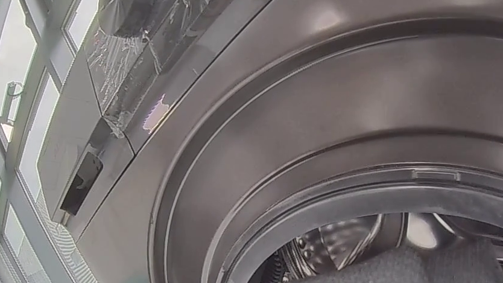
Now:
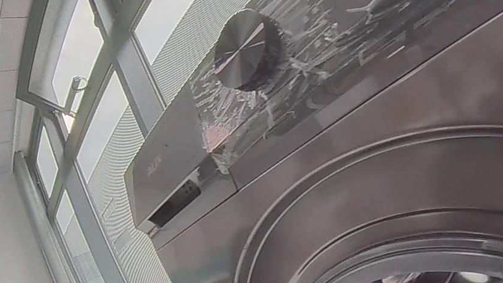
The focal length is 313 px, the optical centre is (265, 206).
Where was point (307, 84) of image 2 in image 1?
[189, 14]
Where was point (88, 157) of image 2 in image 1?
[30, 166]
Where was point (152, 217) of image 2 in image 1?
[63, 205]
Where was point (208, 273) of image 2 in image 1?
[124, 259]
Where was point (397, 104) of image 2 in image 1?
[288, 15]
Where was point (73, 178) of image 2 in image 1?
[17, 191]
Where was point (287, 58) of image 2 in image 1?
out of view
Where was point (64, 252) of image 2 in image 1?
[17, 269]
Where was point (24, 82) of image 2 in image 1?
out of view
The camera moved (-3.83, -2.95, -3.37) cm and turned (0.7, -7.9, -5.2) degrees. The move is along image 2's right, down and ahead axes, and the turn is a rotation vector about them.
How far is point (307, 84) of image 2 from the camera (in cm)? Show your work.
Match in image 1: (189, 14)
Lens distortion: too large to triangulate
Depth: about 19.6 cm
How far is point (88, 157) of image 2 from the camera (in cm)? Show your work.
Match in image 1: (30, 166)
Lens distortion: too large to triangulate
Depth: about 237.7 cm
